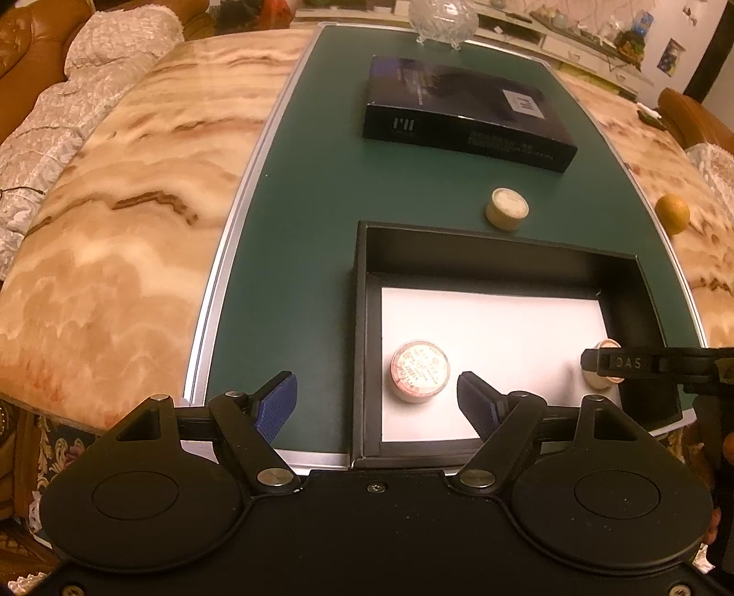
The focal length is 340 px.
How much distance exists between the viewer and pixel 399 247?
256 mm

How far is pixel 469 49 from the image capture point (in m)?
0.610

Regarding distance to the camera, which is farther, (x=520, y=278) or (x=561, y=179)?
(x=561, y=179)

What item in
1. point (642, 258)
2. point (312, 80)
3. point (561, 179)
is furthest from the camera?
point (312, 80)

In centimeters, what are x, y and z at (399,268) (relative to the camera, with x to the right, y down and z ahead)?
(2.0, -2.1, 27.8)

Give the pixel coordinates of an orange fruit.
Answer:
[672,214]

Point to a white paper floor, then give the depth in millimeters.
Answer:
(566,328), 279 millimeters

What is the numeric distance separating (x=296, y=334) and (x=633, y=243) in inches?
16.66

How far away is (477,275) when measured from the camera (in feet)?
0.935

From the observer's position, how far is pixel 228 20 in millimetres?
1385

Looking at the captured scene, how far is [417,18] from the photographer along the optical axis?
0.528 metres

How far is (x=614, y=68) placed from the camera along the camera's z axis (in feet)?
4.864

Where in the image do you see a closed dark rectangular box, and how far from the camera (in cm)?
(464,110), 35.4 cm

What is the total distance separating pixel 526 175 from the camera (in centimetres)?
38.2

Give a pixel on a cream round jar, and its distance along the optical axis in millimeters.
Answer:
[506,209], 313 millimeters

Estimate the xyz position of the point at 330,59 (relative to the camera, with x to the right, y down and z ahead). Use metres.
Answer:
(-0.079, -0.412, 0.495)

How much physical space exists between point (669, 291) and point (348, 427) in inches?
16.69

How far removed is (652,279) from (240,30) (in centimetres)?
222.6

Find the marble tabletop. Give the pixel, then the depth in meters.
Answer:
(115,206), 0.313 meters

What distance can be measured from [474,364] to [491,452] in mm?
193

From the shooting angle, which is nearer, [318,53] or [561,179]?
[561,179]

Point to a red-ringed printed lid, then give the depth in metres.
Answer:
[420, 370], 0.222 metres

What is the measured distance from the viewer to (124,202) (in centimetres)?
31.6
